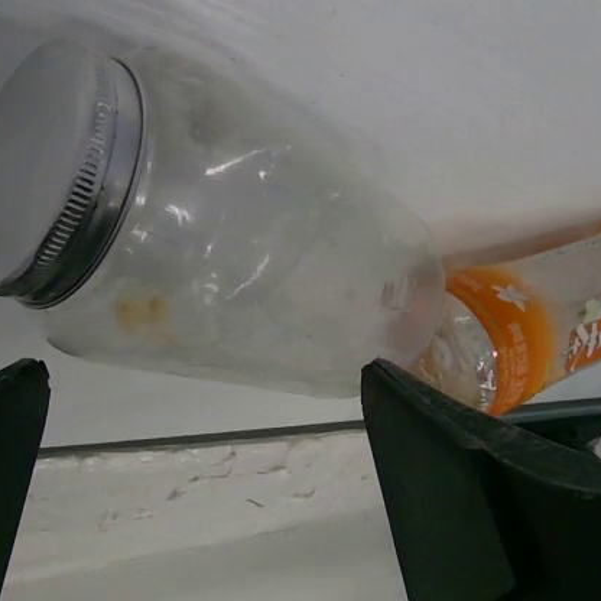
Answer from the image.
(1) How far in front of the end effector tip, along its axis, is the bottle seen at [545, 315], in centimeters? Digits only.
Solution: 6.0
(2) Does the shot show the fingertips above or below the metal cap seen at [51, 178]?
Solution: below
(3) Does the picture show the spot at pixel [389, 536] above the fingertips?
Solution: no
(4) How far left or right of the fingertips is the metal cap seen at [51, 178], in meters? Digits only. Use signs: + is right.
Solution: -0.027
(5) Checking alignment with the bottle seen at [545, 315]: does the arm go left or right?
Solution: right
